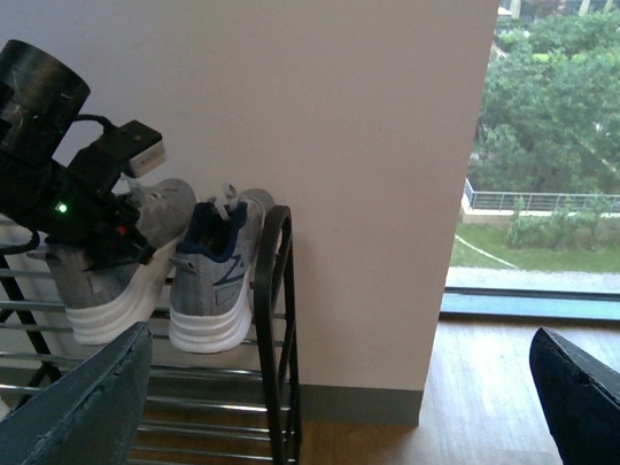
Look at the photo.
How far does pixel [457, 357] lie from the point of view of this shot? (Unit: centimeters) 109.7cm.
Depth-wise, pixel [503, 142] or pixel [428, 334]: which comes first? Pixel [428, 334].
Tell me the distance from the viewpoint to pixel [596, 351]. (Unit: centimeters) 110.8cm.
Does pixel [602, 82] appear closer to the camera than pixel [110, 456] in this picture? Yes or no? No.
